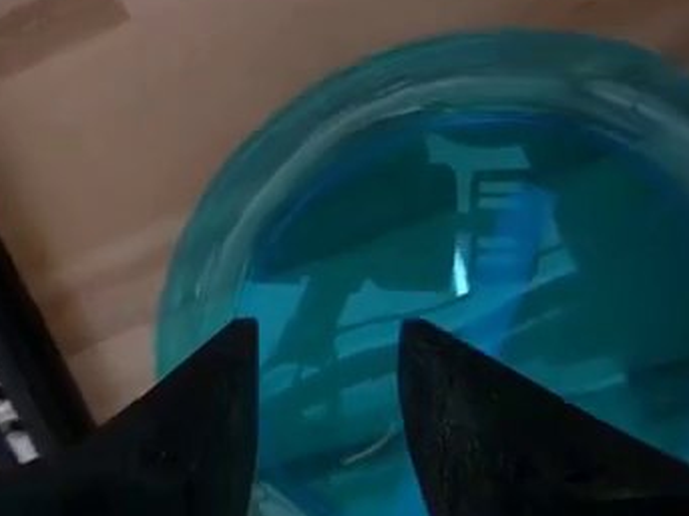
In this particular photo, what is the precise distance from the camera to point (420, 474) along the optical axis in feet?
0.32

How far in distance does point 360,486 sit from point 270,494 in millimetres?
25

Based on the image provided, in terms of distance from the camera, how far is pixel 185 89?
153 mm

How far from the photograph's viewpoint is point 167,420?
0.07 meters

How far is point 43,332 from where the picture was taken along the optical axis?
165mm

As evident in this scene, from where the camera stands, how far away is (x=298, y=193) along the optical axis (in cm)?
15.9

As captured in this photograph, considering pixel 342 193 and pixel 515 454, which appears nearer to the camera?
pixel 515 454

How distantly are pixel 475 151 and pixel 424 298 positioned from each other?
0.124 feet

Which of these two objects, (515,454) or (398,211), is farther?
(398,211)

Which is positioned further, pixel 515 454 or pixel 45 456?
pixel 45 456

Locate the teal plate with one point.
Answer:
(507, 276)

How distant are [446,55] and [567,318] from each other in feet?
0.23

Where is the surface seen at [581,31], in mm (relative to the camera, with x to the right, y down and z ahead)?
(53, -51, 151)

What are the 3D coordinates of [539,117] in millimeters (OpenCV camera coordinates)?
(45, -33, 155)

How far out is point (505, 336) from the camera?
0.17 metres

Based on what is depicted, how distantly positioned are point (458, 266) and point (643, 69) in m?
0.06

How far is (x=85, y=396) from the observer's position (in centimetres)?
17.2

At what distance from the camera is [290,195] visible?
159 mm
